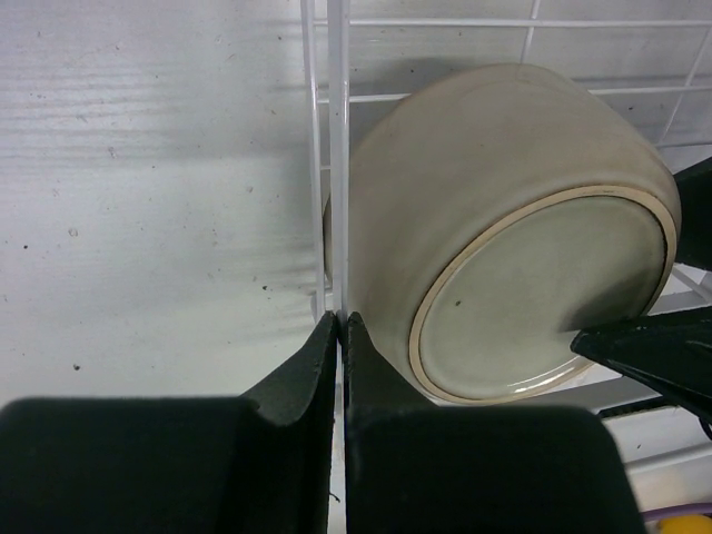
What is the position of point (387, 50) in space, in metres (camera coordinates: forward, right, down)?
(0.192, 0.011, -0.098)

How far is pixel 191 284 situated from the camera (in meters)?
0.239

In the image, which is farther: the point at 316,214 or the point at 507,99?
the point at 316,214

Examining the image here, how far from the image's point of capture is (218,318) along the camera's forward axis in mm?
258

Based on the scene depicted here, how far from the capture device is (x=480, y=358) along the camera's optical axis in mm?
169

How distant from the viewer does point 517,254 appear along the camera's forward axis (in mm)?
141

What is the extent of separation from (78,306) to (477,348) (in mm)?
206

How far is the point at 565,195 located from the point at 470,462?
11.1 centimetres

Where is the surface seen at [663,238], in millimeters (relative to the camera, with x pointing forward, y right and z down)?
(153, 107, -11)

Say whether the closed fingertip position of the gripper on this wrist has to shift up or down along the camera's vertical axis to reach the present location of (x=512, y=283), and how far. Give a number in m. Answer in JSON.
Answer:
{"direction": "up", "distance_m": 0.020}

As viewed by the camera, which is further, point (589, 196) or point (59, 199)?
point (59, 199)

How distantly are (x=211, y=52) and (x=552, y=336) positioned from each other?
18.0cm

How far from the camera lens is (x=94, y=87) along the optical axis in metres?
0.173

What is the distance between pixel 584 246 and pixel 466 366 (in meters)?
0.062

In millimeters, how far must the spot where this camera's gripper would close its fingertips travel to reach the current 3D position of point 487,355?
61

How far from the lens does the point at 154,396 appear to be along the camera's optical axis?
0.282 m

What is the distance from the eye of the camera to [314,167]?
8.53 inches

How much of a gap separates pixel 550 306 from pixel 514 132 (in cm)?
6.8

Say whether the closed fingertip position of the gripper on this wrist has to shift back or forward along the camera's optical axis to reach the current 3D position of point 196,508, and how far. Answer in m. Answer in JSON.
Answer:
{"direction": "back", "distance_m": 0.108}

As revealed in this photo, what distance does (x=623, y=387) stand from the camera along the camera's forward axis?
0.754 ft

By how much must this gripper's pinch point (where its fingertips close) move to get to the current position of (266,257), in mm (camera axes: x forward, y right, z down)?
(93, -46, -32)

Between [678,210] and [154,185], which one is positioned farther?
[154,185]

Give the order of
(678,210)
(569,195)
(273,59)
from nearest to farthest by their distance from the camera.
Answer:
(569,195) → (678,210) → (273,59)

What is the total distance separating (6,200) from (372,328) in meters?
0.173

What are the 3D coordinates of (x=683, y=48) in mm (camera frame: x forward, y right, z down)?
(228, 170, -118)

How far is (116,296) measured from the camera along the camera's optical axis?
232 mm

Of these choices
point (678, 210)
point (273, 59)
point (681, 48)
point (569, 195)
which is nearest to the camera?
point (569, 195)
